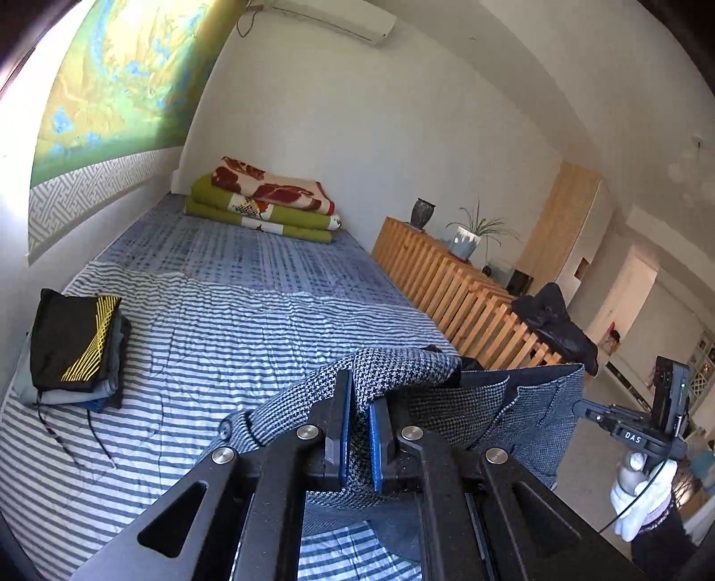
Q: Looking at this photo, would you say the blankets at (262, 206) is nearer to the camera than the bed at (215, 322)?
A: Nope.
Q: Estimate depth: the spot at pixel (222, 288). Tell me briefly.
A: I'd say 80.1 cm.
Q: How far off is the spot at pixel (129, 328) from whoever took this picture? Tell me briefly.
A: Depth: 48.8 cm.
Q: Find the depth of the spot at pixel (135, 304). Tell me briefly.
A: Close to 57.0 cm.
Q: From where this photo was taken, how far away is the spot at pixel (156, 198)? Tell me briefly.
A: It's 116.5 cm away.
Q: Give me the range from the camera to the spot at pixel (554, 345). Tell me briefly.
A: I'd estimate 69.7 cm.
